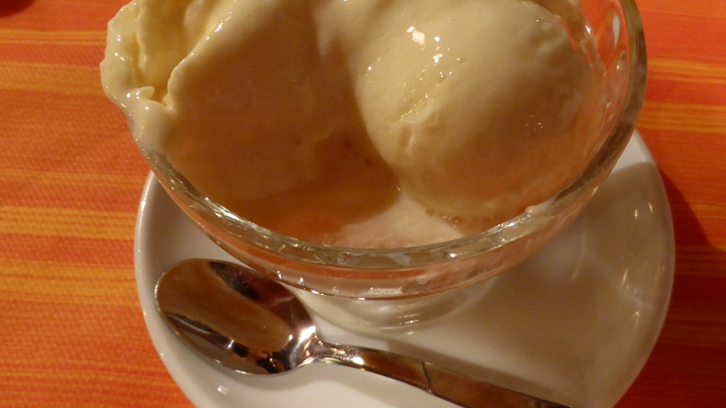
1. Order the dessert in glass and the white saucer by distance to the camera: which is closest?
the dessert in glass
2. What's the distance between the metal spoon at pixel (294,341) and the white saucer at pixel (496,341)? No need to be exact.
5 cm
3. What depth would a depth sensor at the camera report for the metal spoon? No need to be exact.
19 cm
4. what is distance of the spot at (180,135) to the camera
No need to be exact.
16 cm
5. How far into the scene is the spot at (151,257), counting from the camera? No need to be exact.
21 cm
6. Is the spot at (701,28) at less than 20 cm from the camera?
nope
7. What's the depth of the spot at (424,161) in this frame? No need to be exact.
16 cm
